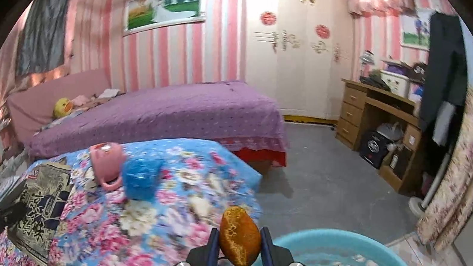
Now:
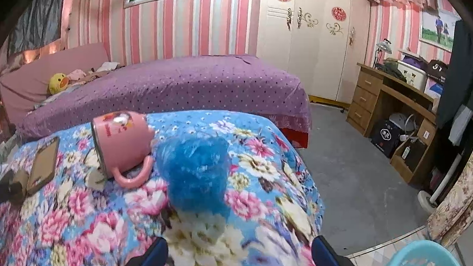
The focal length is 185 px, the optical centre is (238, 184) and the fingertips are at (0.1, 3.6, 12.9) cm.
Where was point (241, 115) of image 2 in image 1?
[194, 141]
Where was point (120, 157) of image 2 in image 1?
[105, 172]
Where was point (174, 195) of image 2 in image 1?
[128, 191]
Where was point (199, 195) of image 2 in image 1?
[139, 191]
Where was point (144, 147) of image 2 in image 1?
[120, 166]
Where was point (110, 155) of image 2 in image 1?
[99, 171]
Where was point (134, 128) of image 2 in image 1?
[113, 154]
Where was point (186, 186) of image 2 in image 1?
[130, 185]
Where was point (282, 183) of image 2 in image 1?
[200, 186]
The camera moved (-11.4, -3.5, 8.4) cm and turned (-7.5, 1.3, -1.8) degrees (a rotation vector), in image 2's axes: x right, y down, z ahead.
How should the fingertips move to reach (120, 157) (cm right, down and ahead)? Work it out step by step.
In image 1: (105, 172)
Lens distortion: too large to triangulate
Depth by eye ≈ 17.0 cm
Right of the camera ≈ -12.8 cm
Down from the camera ≈ -2.9 cm
Offset = (right, down, depth) − fingertips = (-12.8, -2.9, 17.0) − (0.1, 3.6, 12.9) = (-12.9, -6.5, 4.1) cm
Would the fingertips close on that exact spot? no
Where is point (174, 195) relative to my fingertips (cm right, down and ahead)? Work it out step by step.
In image 1: (128, 191)
Lens distortion: too large to triangulate
Depth by eye ≈ 14.2 cm
Right of the camera ≈ -5.1 cm
Down from the camera ≈ 0.9 cm
Offset = (right, down, depth) − fingertips = (-5.1, 0.9, 14.2) − (0.1, 3.6, 12.9) = (-5.2, -2.7, 1.3) cm
Would the fingertips close on that exact spot? no
